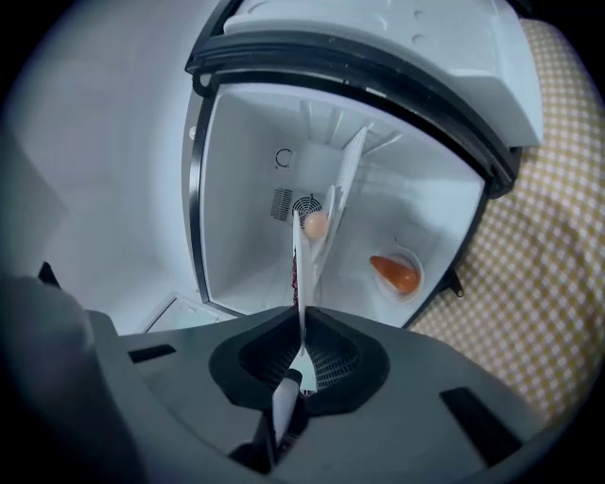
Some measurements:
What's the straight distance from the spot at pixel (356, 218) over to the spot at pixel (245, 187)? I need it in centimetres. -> The spot at pixel (356, 218) and the spot at pixel (245, 187) are 29.0 cm apart.
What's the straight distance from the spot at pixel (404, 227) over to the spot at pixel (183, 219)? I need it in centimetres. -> The spot at pixel (404, 227) and the spot at pixel (183, 219) are 158.8 cm apart.
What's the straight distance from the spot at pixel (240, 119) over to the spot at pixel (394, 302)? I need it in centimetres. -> The spot at pixel (240, 119) and the spot at pixel (394, 302) are 45.3 cm apart.
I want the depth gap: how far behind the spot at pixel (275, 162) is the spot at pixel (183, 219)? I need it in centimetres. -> Subtracting the depth of the spot at pixel (275, 162) from that of the spot at pixel (183, 219) gives 76.2 cm.
